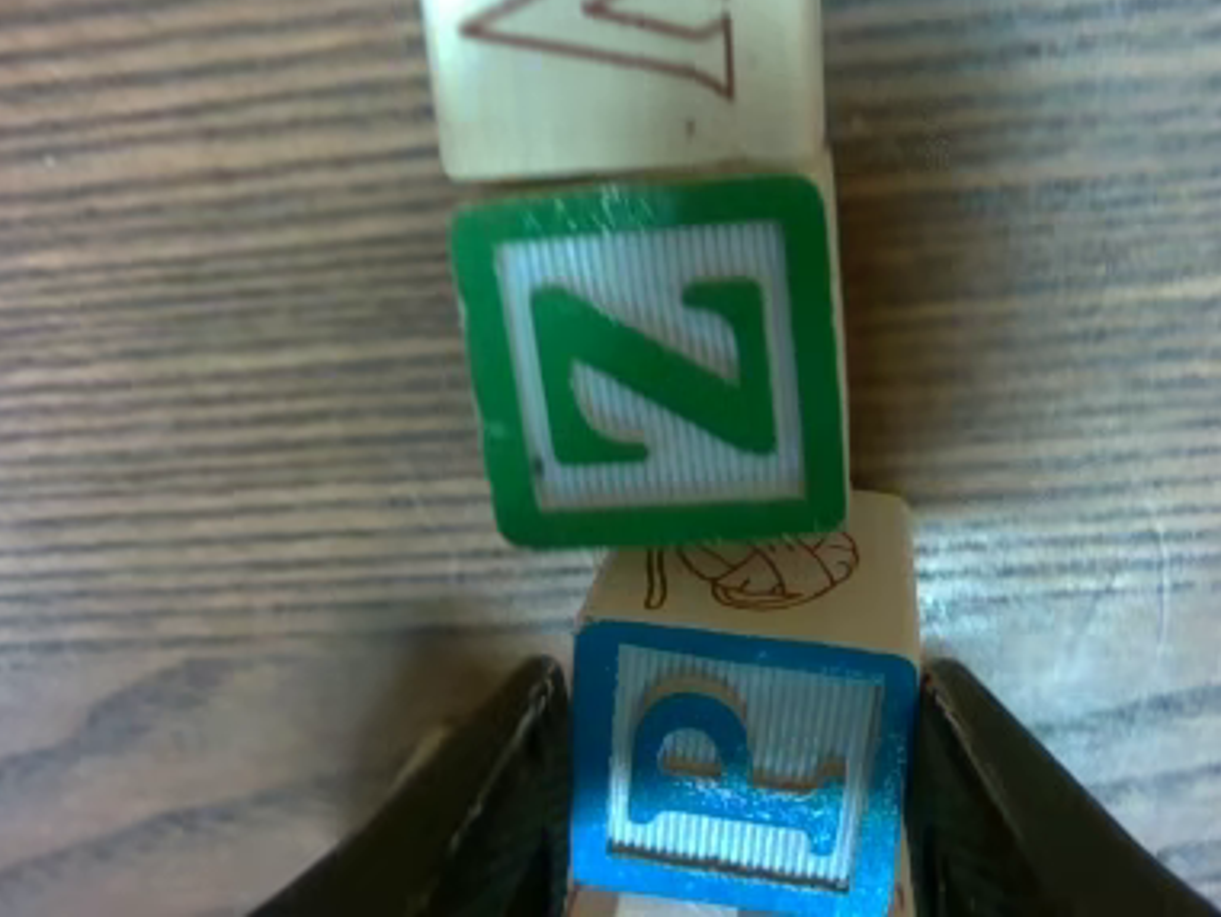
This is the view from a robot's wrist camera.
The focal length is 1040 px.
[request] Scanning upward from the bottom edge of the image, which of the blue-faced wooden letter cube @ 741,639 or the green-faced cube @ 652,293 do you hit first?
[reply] The blue-faced wooden letter cube
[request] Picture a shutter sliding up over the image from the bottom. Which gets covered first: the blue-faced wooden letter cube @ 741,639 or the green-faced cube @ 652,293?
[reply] The blue-faced wooden letter cube
